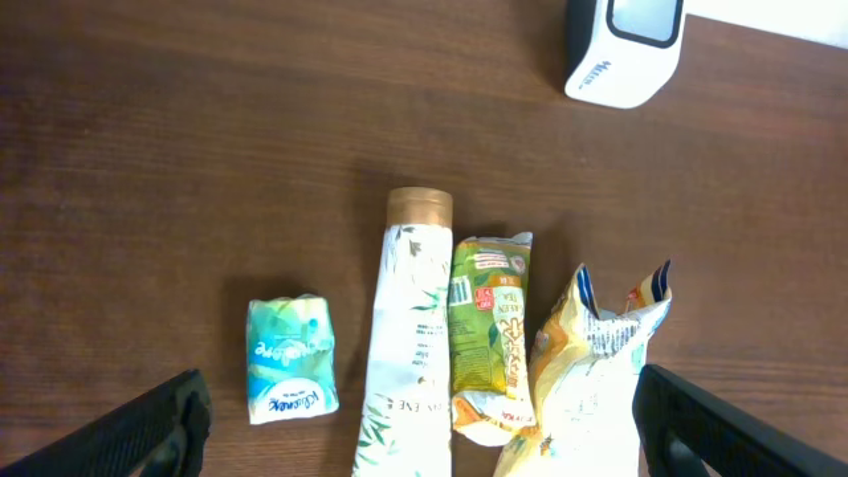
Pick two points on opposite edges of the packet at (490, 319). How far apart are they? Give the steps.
Real size ≈ 14.1 cm
Edges: (489, 239), (492, 446)
Apparent size = √((492 − 489)² + (446 − 239)²) = 207 px
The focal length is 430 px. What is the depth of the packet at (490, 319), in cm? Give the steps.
Distance = focal length × real size ÷ apparent size = 430 × 14.1 ÷ 207 = 29.3 cm
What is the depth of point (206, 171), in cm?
31.4
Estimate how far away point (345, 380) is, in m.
0.302
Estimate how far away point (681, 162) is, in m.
0.434
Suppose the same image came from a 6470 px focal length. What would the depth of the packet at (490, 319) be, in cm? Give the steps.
Distance = focal length × real size ÷ apparent size = 6470 × 14.1 ÷ 207 = 440.7 cm
